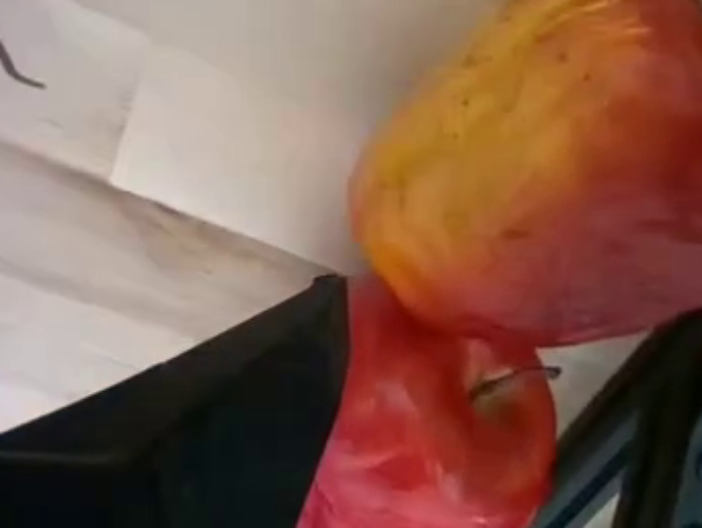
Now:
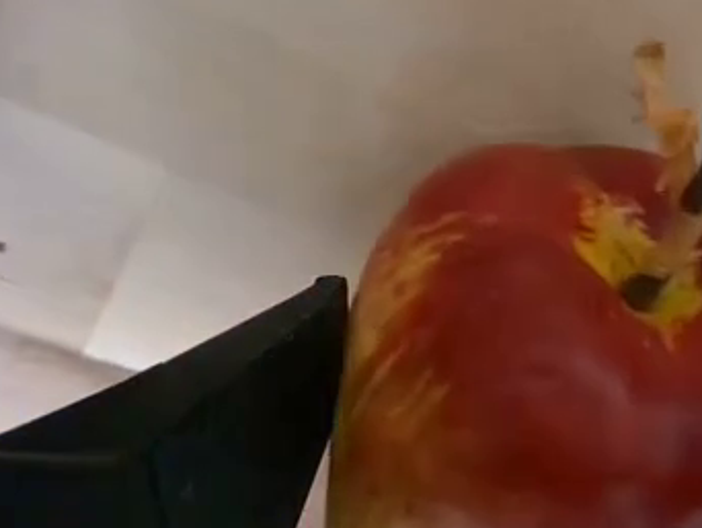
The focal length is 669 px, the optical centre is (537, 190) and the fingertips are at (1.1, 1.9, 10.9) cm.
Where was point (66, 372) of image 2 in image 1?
[100, 198]
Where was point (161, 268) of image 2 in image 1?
[158, 116]
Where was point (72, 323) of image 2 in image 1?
[99, 159]
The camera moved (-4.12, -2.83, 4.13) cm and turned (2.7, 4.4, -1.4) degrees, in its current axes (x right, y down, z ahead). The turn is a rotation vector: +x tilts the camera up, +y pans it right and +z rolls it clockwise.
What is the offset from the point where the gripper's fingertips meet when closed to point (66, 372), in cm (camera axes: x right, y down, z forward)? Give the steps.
Same point in image 1: (100, 198)
Lens distortion: small
With the camera's turn undone = (100, 198) rotated by (-2.7, -4.4, 1.4) degrees = (22, 219)
Disparity in y = 219 - 372 = -153 px
Pixels from centre = 219 - 190 = 29 px
Depth = (focal length * move down - pixels from centre * move ahead) / disparity = (669 * (-2.83) - 29 * 4.13) / (-153) = (-1893.27 - 119.77) / (-153) = -2013.04 / (-153) = 13.2 cm
Right of the camera = (x - centre x) * depth / focal length = (66 - 537) * 13.2 / 669 = -9.3 cm
Down from the camera = (y - centre y) * depth / focal length = (372 - 190) * 13.2 / 669 = 3.6 cm
Offset = (right, down, depth) - fingertips = (-9.3, 3.6, 13.2) - (1.1, 1.9, 10.9) = (-10.4, 1.7, 2.3) cm
Is that point where the fingertips would close? no
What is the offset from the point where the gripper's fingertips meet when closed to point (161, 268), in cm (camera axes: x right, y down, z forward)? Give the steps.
Same point in image 1: (158, 116)
Lens distortion: small
With the camera's turn undone = (158, 116) rotated by (-2.7, -4.4, 1.4) degrees = (91, 135)
Disparity in y = 135 - 268 = -133 px
Pixels from centre = 135 - 190 = -55 px
Depth = (focal length * move down - pixels from centre * move ahead) / disparity = (669 * (-2.83) - (-55) * 4.13) / (-133) = (-1893.27 - (-227.15)) / (-133) = -1666.12 / (-133) = 12.5 cm
Right of the camera = (x - centre x) * depth / focal length = (161 - 537) * 12.5 / 669 = -7.0 cm
Down from the camera = (y - centre y) * depth / focal length = (268 - 190) * 12.5 / 669 = 1.5 cm
Offset = (right, down, depth) - fingertips = (-7.0, 1.5, 12.5) - (1.1, 1.9, 10.9) = (-8.1, -0.4, 1.6) cm
Is that point where the fingertips would close? no
